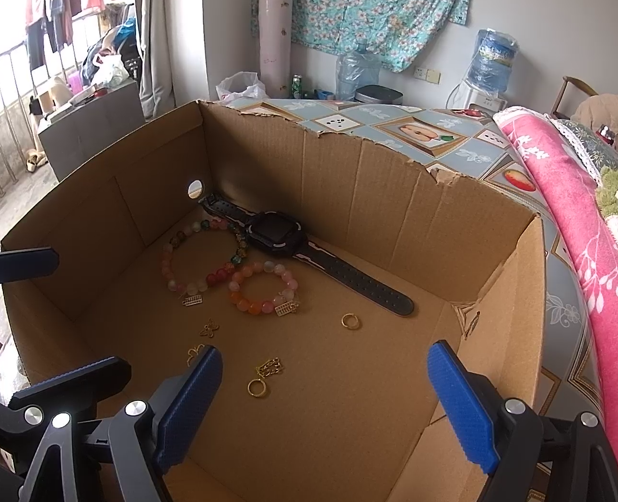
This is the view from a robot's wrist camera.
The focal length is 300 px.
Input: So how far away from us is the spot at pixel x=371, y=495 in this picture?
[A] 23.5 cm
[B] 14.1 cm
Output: B
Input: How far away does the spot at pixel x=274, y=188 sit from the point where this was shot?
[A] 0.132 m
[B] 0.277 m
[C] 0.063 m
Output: B
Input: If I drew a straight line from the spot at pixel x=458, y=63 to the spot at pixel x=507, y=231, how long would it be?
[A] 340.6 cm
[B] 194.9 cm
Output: B
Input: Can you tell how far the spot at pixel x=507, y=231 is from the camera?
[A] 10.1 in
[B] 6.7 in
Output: B
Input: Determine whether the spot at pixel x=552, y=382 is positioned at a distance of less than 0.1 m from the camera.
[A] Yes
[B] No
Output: B
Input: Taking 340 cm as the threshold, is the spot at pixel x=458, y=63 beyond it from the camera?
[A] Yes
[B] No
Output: B
